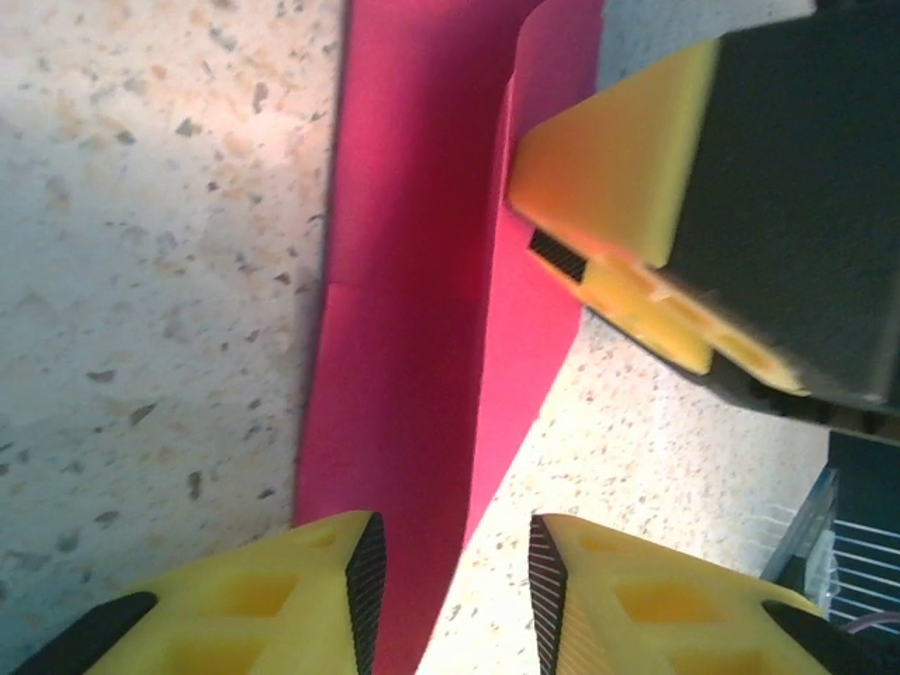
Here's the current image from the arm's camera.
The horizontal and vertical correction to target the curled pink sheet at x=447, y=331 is 0.2 cm left and 2.2 cm up.
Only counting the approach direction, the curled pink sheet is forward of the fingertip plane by 3.5 cm.
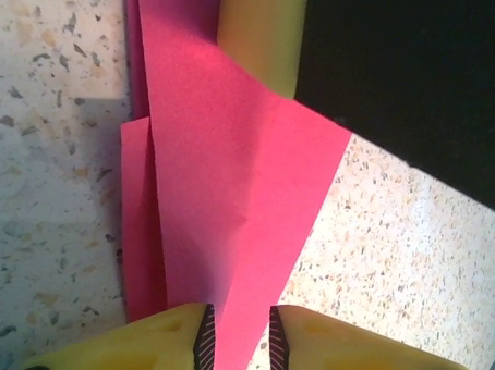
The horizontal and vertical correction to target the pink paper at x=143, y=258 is 2.2 cm left and 1.3 cm up.
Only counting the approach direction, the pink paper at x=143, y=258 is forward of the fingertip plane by 0.5 cm.
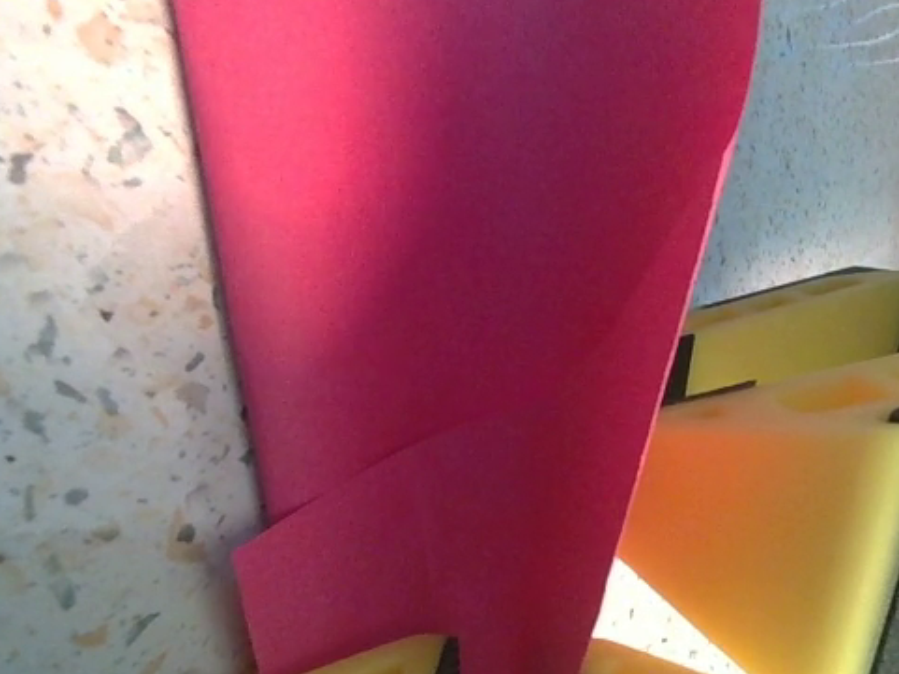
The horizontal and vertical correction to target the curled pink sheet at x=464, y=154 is 0.5 cm left and 6.1 cm up.
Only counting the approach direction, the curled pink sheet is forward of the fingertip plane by 1.4 cm.
